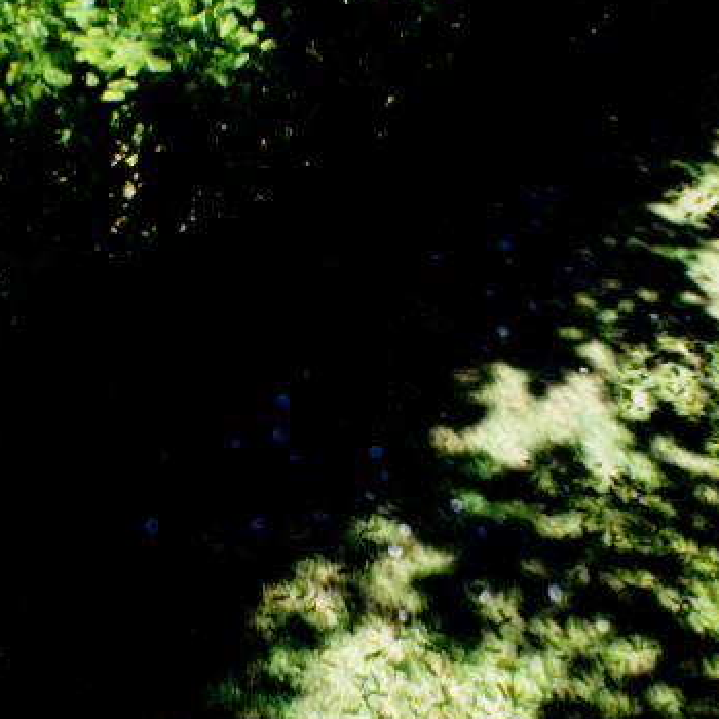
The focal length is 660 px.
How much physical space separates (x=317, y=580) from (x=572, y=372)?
2735 mm

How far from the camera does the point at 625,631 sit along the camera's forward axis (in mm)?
3840

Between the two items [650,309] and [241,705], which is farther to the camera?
[650,309]

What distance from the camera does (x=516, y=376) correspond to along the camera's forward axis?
16.3 feet

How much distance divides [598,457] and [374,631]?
7.14ft

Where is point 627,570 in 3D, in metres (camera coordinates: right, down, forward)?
(1.66, 1.33, 4.16)

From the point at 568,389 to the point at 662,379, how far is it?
0.96 meters

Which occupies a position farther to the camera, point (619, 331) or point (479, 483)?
point (619, 331)

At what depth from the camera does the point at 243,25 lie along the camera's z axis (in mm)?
2734

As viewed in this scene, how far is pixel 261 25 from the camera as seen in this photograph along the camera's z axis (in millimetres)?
2636

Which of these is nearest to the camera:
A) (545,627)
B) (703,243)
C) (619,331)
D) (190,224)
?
(190,224)

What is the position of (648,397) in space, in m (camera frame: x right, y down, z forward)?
(2.22, 0.31, 5.21)

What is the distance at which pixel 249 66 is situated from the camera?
113 inches

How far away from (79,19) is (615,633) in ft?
13.1

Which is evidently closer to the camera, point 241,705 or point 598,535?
point 241,705

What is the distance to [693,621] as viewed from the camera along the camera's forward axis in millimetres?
3990

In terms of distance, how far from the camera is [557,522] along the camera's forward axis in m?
4.23

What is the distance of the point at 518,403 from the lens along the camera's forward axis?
4.80m

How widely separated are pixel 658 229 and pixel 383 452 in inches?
176

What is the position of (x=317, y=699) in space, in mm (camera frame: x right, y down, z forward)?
(-209, 1660, 3127)

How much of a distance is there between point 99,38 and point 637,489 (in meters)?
4.13

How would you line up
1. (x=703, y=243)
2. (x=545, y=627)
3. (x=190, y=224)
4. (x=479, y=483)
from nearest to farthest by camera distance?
(x=190, y=224), (x=545, y=627), (x=479, y=483), (x=703, y=243)

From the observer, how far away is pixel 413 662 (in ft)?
11.1
